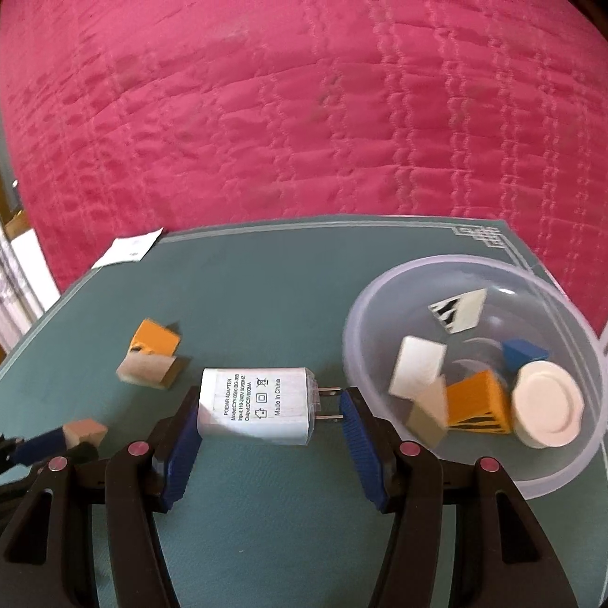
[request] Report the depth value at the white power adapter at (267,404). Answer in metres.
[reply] 0.102 m
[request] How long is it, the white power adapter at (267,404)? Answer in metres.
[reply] 0.046 m
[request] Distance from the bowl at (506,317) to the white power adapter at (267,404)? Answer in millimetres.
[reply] 239 mm
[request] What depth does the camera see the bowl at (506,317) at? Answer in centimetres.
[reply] 20.0 cm
